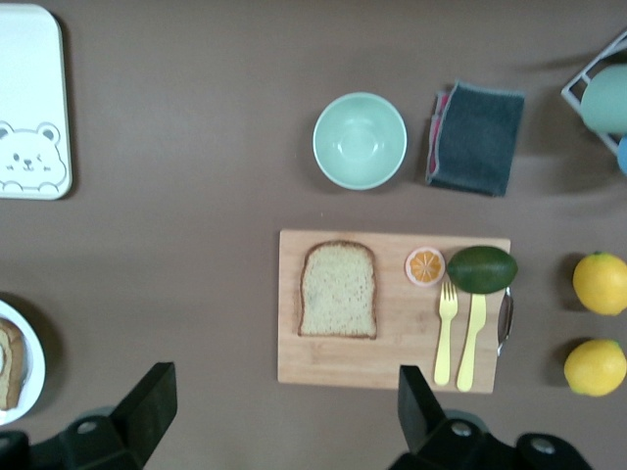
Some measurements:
In this image, the depth of the spot at pixel (510, 44) is roughly 0.51 meters.
In this image, the depth of the spot at pixel (489, 362) is roughly 0.57 meters.
In this image, the depth of the spot at pixel (239, 314) is roughly 0.59 meters.
